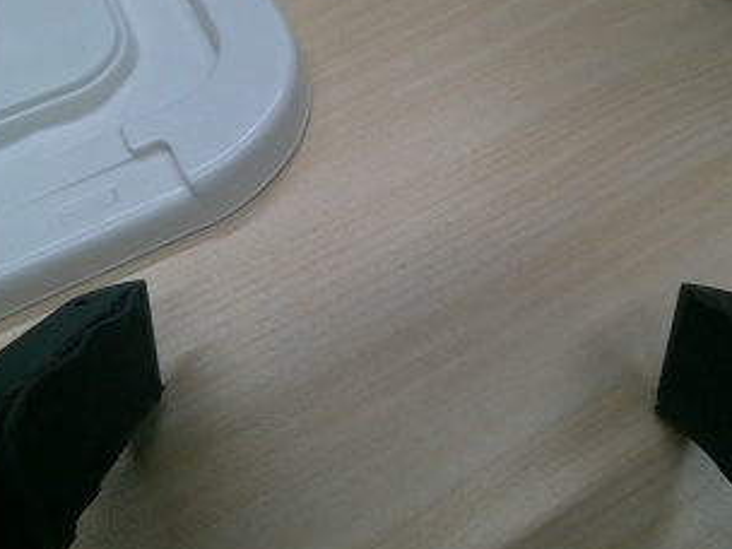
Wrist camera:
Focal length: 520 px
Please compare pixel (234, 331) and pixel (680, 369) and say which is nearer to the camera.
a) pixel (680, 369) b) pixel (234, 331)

a)

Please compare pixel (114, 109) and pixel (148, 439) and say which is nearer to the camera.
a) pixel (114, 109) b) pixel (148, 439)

b)

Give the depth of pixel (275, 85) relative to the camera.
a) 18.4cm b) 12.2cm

b)

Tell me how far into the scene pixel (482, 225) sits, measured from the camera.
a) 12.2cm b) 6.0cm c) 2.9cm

a)

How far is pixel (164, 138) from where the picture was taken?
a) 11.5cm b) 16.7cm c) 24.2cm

a)

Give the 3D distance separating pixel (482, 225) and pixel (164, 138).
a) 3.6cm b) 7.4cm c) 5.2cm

b)

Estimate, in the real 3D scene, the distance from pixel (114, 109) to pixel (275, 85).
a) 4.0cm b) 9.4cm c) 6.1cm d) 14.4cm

a)

